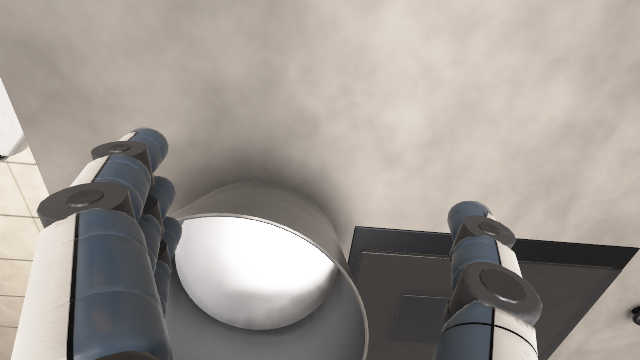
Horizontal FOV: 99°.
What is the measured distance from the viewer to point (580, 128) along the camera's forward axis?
1.037 ft

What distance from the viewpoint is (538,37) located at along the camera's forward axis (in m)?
0.272

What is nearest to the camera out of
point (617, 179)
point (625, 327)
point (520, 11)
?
point (520, 11)

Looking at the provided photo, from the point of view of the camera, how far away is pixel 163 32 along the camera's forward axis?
0.266m

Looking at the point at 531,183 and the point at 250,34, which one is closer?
the point at 250,34

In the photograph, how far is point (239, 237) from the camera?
35.7 cm

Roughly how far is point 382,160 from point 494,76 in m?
0.143

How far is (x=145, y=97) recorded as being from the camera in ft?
0.966

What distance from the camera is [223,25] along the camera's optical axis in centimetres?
26.4

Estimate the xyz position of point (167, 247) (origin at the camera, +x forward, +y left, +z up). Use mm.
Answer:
(121, 67, -30)

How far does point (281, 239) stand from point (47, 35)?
31.8 centimetres

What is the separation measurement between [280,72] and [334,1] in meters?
0.082

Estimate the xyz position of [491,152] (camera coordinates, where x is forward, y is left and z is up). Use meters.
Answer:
(0.329, -0.204, 0.033)

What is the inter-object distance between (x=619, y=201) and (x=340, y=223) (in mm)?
368

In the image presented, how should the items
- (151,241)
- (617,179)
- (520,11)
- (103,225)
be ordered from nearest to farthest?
(103,225) < (151,241) < (520,11) < (617,179)

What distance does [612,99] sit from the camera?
0.301 meters

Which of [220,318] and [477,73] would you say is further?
[220,318]

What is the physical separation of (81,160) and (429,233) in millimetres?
449

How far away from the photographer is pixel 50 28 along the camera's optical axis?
26.4 centimetres

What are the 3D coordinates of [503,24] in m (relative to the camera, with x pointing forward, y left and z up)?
(0.266, -0.177, 0.150)

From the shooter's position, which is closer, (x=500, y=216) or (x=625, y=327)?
(x=500, y=216)

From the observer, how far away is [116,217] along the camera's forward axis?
0.064m

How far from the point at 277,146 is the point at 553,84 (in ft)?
1.002
